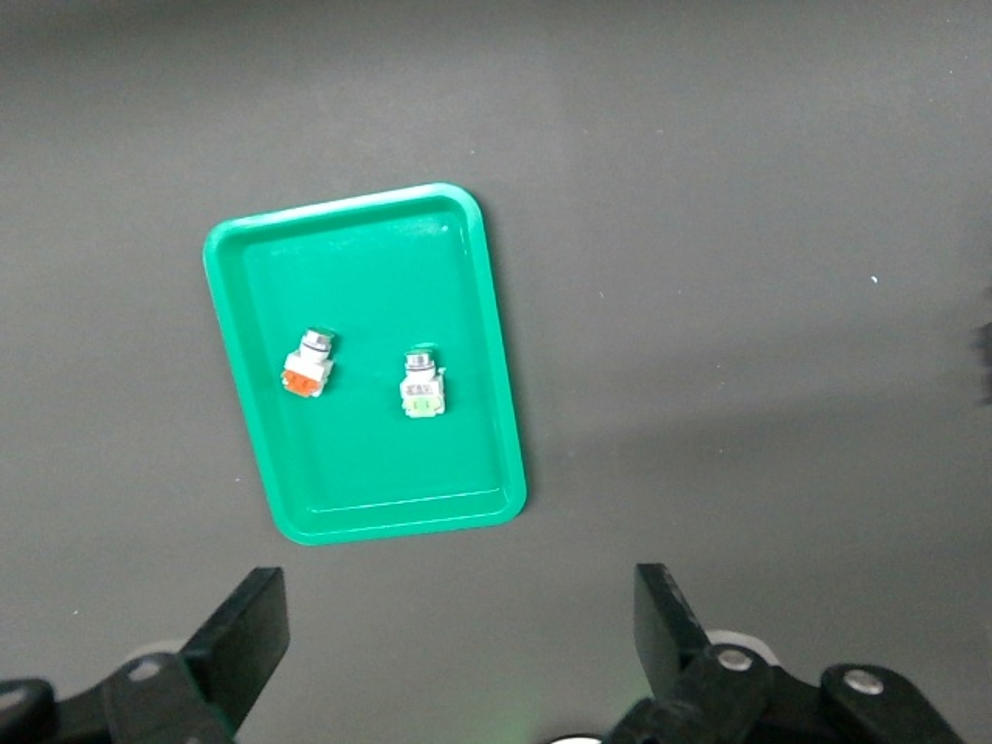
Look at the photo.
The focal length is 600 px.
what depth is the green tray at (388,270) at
0.574 meters or so.
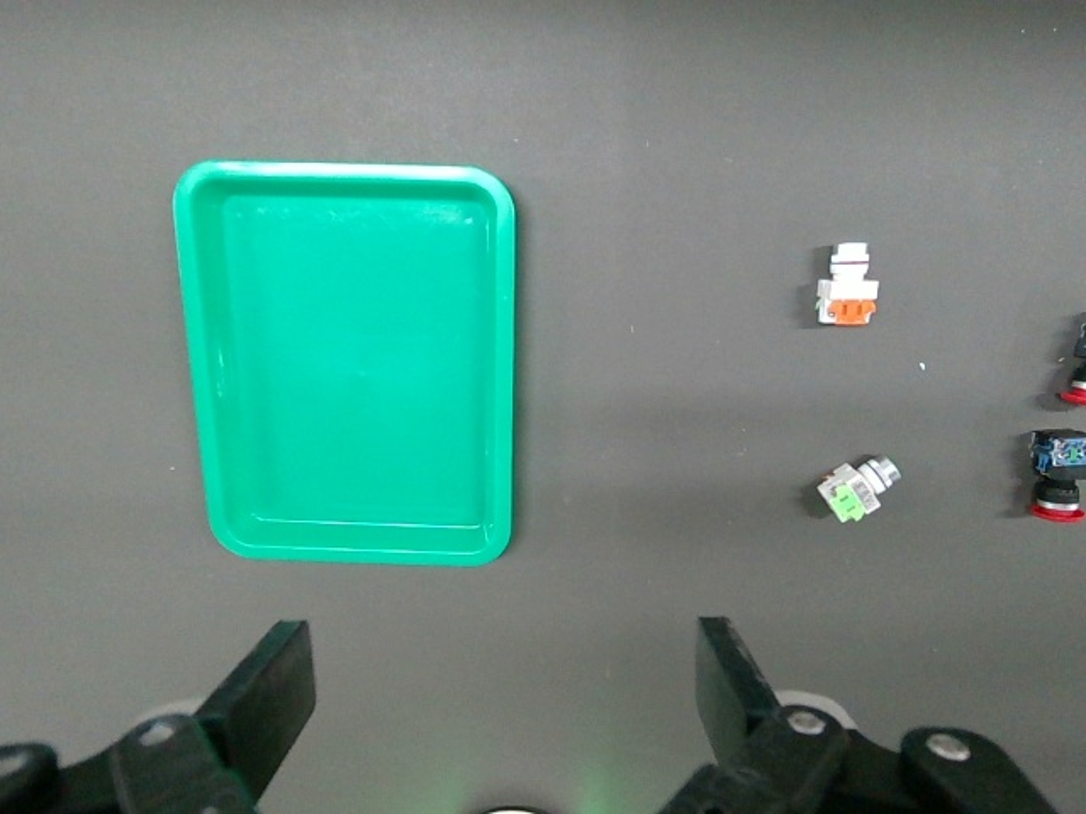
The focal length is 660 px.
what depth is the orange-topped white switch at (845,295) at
0.513 meters or so.
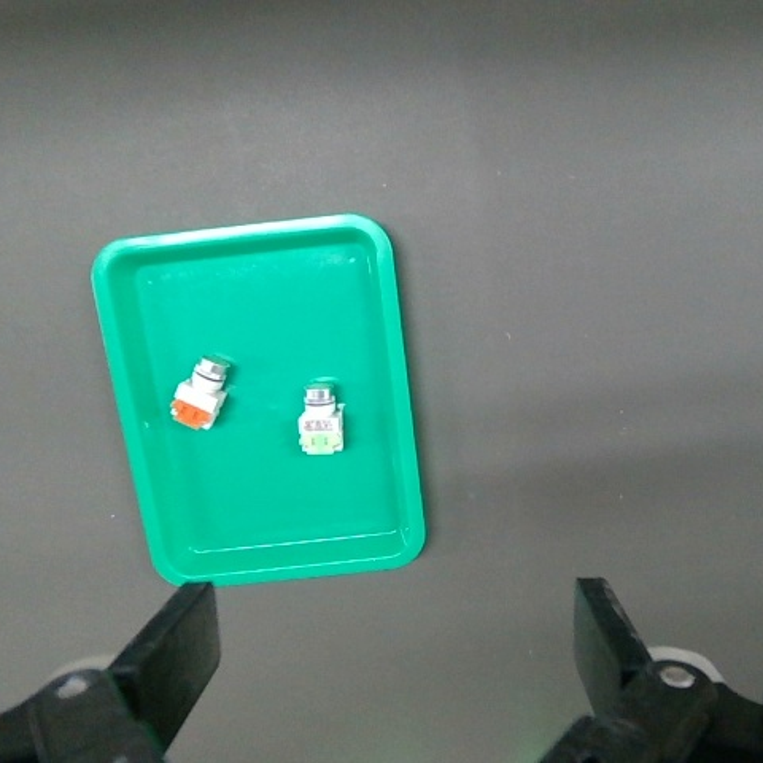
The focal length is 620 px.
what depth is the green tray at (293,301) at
0.567 meters or so.
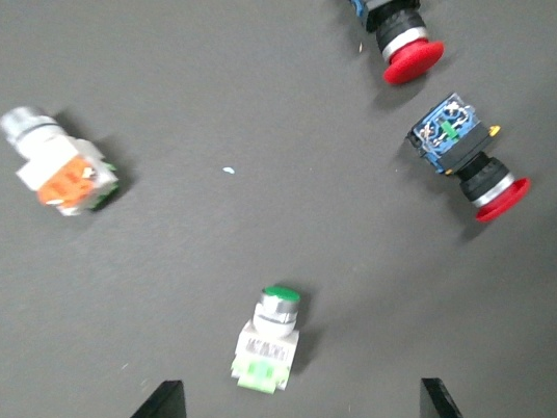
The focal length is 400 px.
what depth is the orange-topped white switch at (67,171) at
0.240 meters or so.
